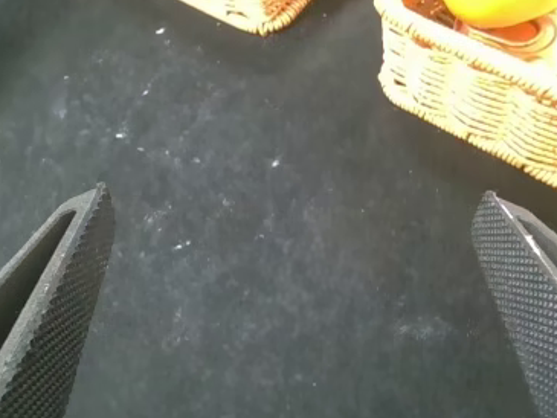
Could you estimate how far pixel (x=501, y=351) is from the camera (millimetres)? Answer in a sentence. The camera is 229 millimeters from pixel (x=501, y=351).
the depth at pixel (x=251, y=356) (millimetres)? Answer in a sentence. I'd estimate 253 millimeters.
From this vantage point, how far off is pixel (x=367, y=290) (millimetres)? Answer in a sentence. I'd estimate 255 millimeters.
